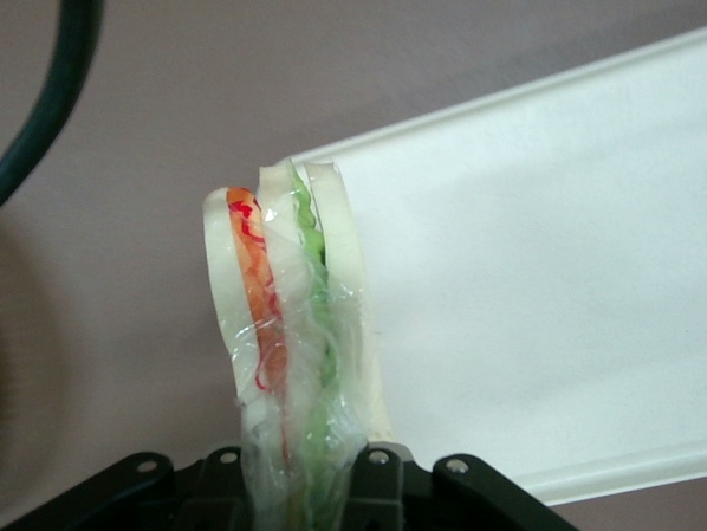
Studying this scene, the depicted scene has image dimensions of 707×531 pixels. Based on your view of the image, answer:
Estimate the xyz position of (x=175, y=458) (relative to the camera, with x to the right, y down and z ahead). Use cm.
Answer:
(-13.2, 14.3, 33.4)

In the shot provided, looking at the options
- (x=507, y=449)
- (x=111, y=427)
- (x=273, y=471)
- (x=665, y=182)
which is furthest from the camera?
(x=111, y=427)

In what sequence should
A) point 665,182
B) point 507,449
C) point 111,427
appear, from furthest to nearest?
1. point 111,427
2. point 507,449
3. point 665,182

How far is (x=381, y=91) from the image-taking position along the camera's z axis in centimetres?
28.2

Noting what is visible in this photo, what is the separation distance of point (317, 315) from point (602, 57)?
247 mm

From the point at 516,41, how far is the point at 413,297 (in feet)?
0.540

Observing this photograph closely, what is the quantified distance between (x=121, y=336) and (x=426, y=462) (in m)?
0.232

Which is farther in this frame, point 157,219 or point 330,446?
point 157,219

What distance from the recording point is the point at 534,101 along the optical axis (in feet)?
0.901

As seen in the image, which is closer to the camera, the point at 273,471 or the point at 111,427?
the point at 273,471

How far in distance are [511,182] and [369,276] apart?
105 millimetres

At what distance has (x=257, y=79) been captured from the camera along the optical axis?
28.8 cm

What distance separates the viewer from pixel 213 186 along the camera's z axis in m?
0.300

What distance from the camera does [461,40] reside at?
0.274 meters

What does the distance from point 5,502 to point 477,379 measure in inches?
14.64

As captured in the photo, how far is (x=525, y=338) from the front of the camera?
0.296 meters

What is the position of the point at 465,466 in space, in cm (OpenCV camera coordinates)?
(2.7, 4.9, 11.0)

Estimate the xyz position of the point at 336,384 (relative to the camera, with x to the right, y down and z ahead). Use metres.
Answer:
(-0.005, 0.032, 0.123)

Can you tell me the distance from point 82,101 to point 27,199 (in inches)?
3.09

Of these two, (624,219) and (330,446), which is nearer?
(330,446)

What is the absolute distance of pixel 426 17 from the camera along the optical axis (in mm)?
274

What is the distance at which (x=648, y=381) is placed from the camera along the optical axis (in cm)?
29.4

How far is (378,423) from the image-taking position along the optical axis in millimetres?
140
